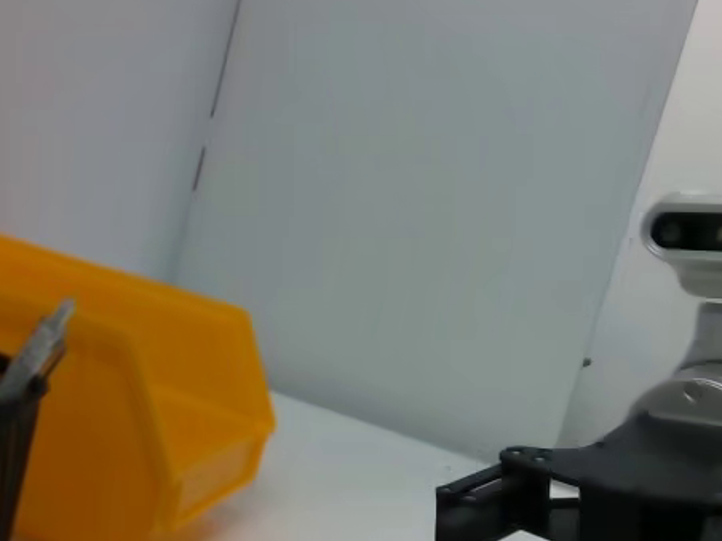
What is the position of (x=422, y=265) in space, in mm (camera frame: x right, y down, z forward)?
(56, -4, 893)

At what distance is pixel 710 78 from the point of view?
2653mm

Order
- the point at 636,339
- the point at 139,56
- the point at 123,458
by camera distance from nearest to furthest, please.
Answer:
1. the point at 123,458
2. the point at 139,56
3. the point at 636,339

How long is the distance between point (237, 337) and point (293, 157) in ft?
1.25

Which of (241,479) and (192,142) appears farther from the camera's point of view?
(192,142)

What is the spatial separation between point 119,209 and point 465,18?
0.34 m

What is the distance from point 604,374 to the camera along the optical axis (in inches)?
107.49

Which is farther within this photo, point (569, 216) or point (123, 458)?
point (569, 216)

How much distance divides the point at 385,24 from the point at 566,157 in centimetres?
20.1

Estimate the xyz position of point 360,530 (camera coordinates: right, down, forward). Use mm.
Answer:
(0, 165, 611)

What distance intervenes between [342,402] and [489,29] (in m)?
0.36

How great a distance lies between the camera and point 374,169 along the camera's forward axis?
899 millimetres

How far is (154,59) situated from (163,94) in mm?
40

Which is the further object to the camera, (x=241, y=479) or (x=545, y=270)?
(x=545, y=270)

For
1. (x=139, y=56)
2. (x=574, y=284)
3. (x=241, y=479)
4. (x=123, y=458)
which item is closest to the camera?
(x=123, y=458)

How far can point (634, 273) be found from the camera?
8.879 ft

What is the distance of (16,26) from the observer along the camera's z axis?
0.61 m

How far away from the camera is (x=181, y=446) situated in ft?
1.87

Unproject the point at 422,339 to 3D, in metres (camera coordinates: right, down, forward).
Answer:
(0.057, 0.063, 0.896)

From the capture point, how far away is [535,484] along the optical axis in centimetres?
41.4

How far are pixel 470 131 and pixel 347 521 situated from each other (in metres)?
0.40

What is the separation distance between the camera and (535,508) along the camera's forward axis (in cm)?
41.4

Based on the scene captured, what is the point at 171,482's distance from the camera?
0.44 m
